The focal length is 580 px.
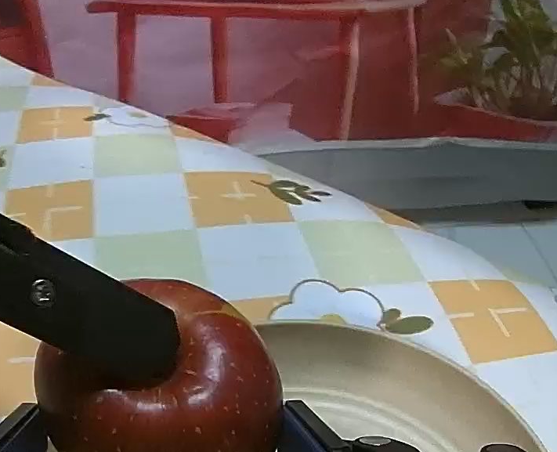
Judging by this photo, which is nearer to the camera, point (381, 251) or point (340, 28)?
point (381, 251)

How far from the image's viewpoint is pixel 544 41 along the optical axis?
0.843 m

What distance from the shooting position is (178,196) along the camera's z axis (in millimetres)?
334

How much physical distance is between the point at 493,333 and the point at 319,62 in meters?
0.613

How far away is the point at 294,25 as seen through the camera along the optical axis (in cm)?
76.9

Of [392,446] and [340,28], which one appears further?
[340,28]

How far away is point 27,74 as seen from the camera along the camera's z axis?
0.483m

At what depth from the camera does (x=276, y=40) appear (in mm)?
779

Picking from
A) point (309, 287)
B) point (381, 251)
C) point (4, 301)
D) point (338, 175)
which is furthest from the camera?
point (338, 175)

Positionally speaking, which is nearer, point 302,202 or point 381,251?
point 381,251

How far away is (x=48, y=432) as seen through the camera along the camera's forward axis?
0.121m

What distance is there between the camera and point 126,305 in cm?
11.5

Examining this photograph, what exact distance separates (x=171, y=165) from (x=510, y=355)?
225 millimetres

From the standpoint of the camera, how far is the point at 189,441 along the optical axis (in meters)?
0.115

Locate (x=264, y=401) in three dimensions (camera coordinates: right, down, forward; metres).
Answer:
(-0.002, 0.039, 0.127)

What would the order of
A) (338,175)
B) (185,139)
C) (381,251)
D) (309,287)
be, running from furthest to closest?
(338,175) → (185,139) → (381,251) → (309,287)

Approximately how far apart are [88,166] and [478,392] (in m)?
0.263

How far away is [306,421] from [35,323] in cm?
6.1

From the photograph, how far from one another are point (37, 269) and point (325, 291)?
19.7cm

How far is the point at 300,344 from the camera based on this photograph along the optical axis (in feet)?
0.740

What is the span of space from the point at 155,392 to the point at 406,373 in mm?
129

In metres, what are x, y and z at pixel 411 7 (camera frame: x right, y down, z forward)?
(0.199, -0.309, 0.781)

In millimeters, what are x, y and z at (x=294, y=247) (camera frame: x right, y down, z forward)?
(8, 11, 305)
